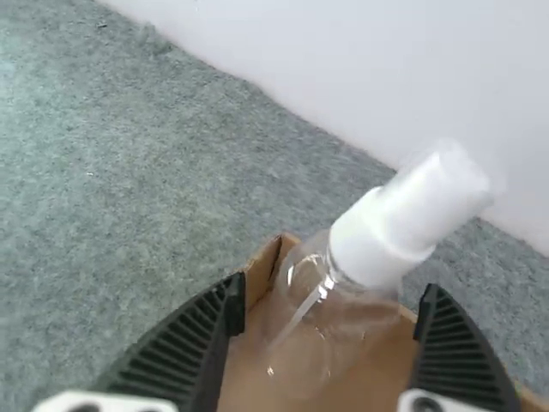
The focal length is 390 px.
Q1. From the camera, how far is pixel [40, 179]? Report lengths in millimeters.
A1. about 235 mm

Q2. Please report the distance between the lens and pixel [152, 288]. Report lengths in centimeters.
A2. about 20.7 cm

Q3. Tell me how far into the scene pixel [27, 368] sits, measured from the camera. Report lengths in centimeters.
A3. about 17.8 cm

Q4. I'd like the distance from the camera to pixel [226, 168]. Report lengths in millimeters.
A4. about 260 mm

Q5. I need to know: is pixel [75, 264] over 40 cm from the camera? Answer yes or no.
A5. no

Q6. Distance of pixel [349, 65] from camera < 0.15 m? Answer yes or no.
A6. no

